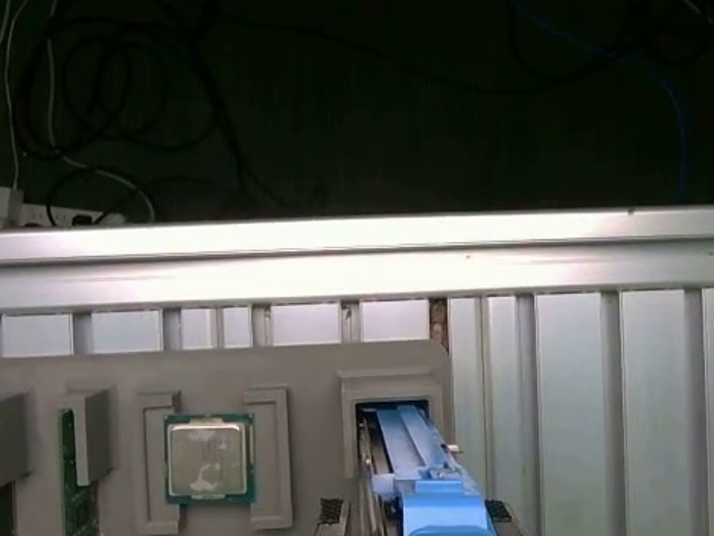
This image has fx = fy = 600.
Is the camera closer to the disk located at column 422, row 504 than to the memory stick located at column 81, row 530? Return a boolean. True
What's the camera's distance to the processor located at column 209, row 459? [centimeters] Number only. 24.8
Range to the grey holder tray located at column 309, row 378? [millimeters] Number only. 261
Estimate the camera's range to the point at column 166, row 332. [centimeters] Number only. 27.0
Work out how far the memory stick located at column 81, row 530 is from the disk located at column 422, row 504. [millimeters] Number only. 185
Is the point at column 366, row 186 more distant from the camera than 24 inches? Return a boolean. True
